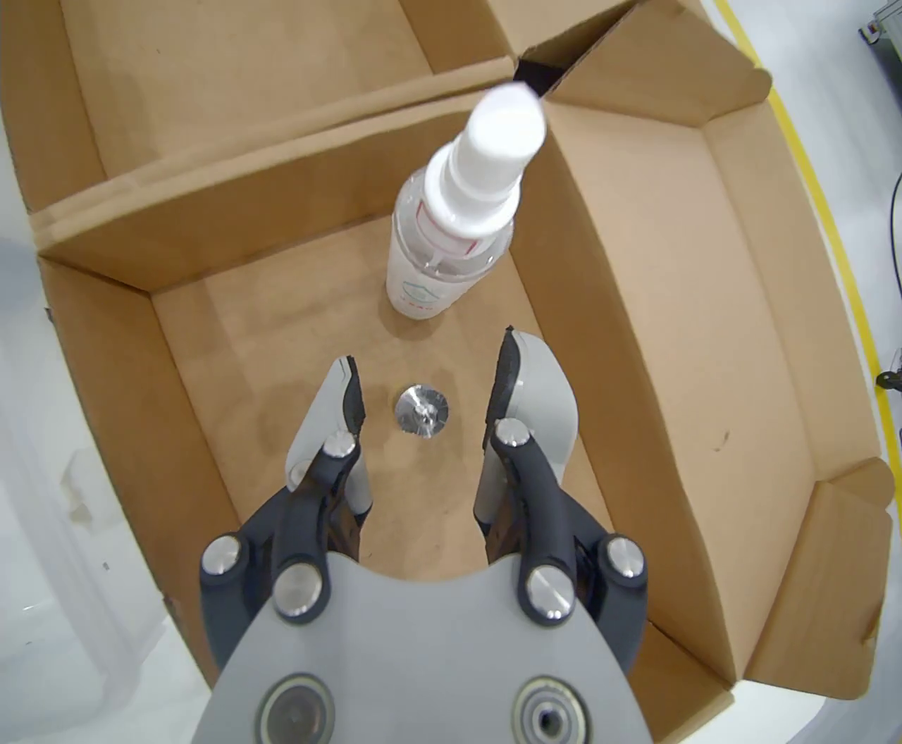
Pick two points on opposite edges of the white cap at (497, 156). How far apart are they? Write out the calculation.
Real span ≈ 3.5 cm
Edge pixels: (439, 225), (541, 106)
Apparent span = sqrt((541 - 439)^2 + (225 - 106)^2) = 157 px
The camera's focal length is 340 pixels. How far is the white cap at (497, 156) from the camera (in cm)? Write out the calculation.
Distance = focal length * real span / apparent span = 340 * 3.5 / 157 = 7.6 cm
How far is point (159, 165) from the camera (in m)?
0.122
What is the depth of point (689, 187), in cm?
21.1
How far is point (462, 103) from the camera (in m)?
0.140
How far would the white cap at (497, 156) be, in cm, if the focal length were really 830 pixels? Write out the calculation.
Distance = focal length * real span / apparent span = 830 * 3.5 / 157 = 18.5 cm
